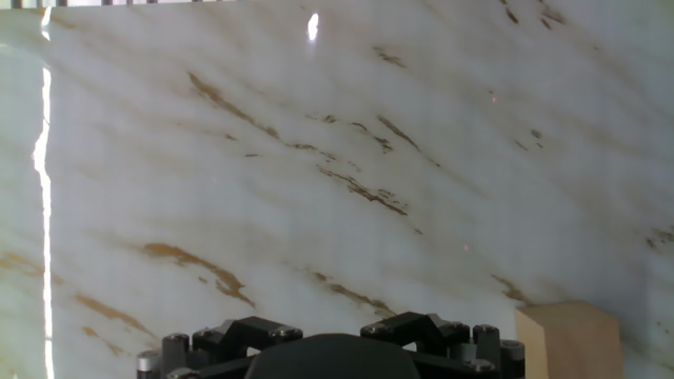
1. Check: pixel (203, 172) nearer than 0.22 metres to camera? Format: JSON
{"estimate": false}
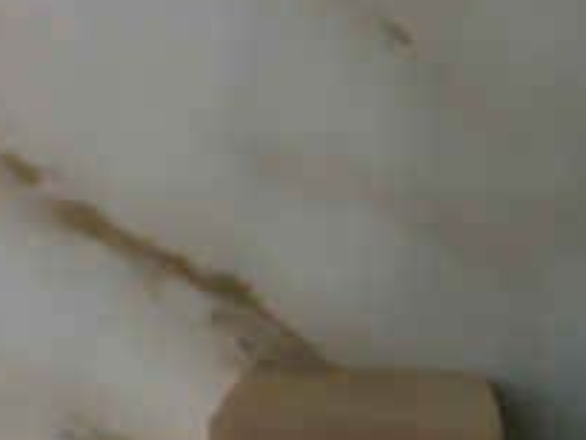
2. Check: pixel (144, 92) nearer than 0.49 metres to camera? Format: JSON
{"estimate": true}
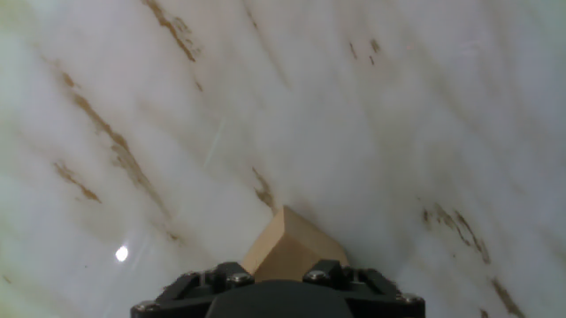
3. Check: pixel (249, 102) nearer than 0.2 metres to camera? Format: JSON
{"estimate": false}
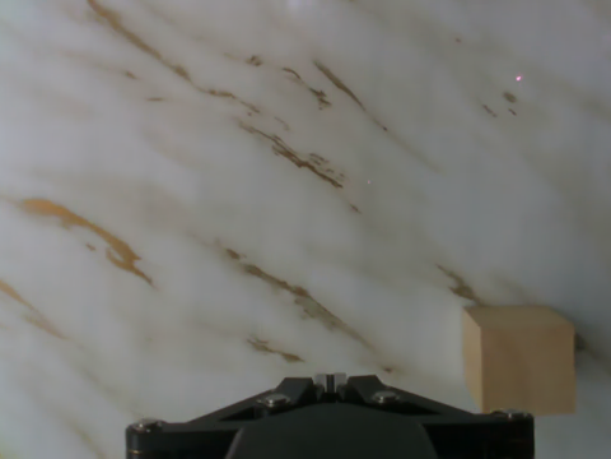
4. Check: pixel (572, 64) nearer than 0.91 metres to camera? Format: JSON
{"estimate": true}
